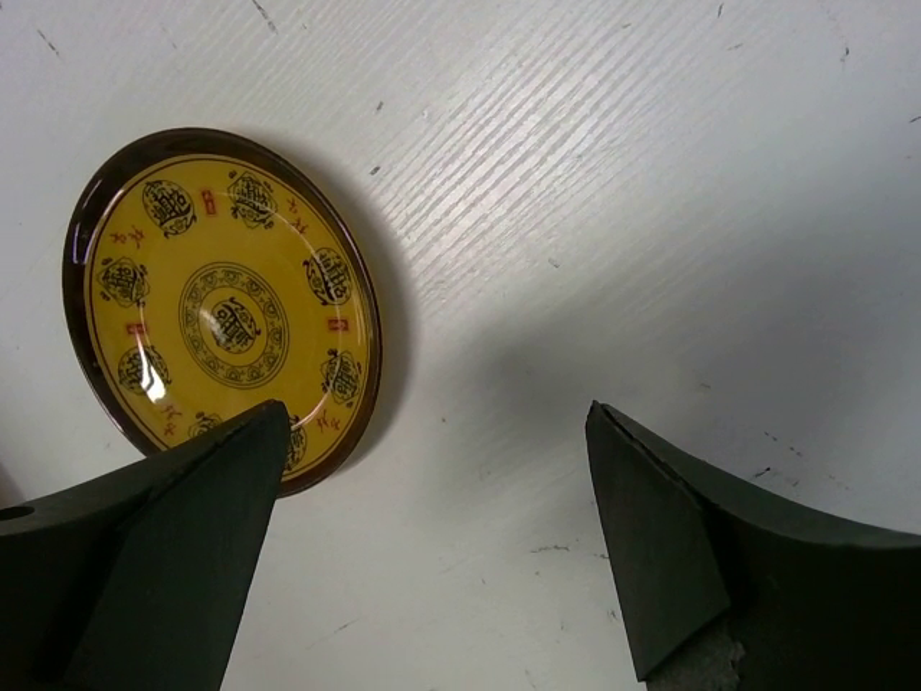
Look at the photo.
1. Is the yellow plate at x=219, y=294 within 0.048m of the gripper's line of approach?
no
